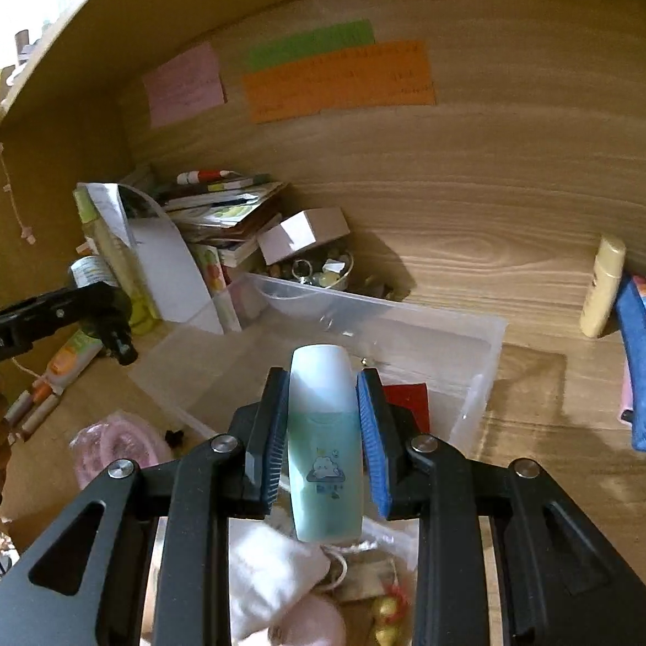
Tell me the distance between the camera and the white box at pixel 317,226. Answer in cm. No need to be exact. Answer in a sentence.
The camera sees the white box at pixel 317,226 at a depth of 33 cm.

Teleop here, how wide is the white box at pixel 317,226 so I can set the jaws (cm)? No need to be exact. Answer in a sentence.
A grasp on the white box at pixel 317,226 requires a jaw opening of about 4 cm.

How long is the white box at pixel 317,226 please (cm)? No need to be exact. Answer in a sentence.
A ruler laid along the white box at pixel 317,226 would read about 10 cm.

What's the camera's distance to the yellow bottle at pixel 106,244 (cm)? No need to be exact. Answer in a sentence.
From the viewpoint of this photo, the yellow bottle at pixel 106,244 is 36 cm away.

